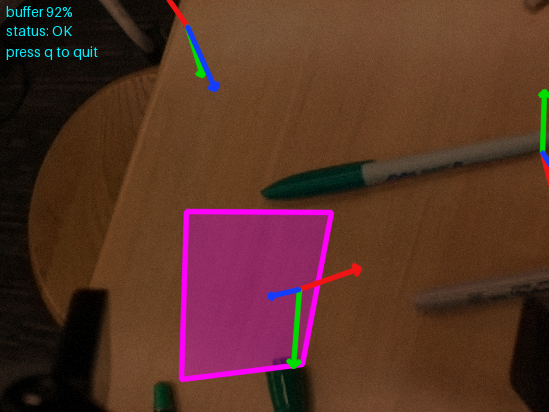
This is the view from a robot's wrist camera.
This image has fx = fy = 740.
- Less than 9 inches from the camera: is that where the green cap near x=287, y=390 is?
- No.
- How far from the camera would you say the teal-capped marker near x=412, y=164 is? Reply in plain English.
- Roughly 14 inches from the viewpoint.
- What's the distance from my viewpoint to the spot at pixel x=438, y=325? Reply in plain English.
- It's roughly 14 inches from the lens.
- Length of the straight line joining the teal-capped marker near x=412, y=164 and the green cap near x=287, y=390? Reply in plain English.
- It comes to 5 inches.
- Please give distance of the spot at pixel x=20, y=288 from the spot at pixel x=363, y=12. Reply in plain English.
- Somewhere around 55 inches.
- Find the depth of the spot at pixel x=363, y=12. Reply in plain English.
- Depth: 16 inches.
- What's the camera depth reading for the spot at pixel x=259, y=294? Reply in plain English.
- Depth: 15 inches.
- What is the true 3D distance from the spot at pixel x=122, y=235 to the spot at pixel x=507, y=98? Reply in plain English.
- Estimated: 8 inches.
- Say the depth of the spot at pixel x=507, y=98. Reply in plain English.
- 14 inches from the camera.
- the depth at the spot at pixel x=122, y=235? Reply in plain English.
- Somewhere near 17 inches.
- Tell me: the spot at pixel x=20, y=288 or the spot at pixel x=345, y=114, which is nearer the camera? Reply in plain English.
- The closer one is the spot at pixel x=345, y=114.
